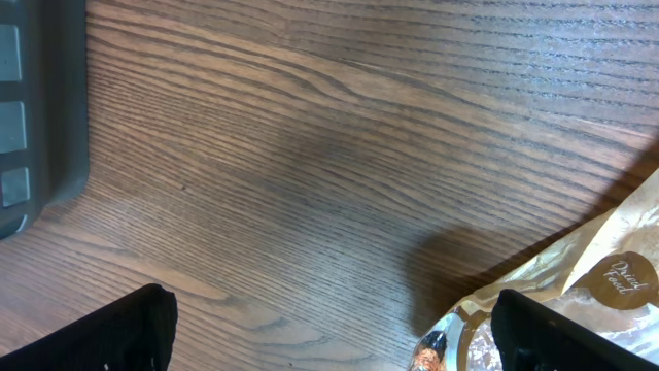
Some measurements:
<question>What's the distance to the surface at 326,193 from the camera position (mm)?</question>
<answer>188 mm</answer>
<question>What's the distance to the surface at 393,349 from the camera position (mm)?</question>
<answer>203 mm</answer>
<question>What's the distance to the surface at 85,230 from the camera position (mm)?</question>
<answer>254 mm</answer>
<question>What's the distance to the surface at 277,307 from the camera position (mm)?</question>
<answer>220 mm</answer>
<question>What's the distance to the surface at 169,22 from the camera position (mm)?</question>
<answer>187 mm</answer>
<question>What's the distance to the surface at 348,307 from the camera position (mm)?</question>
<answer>204 mm</answer>
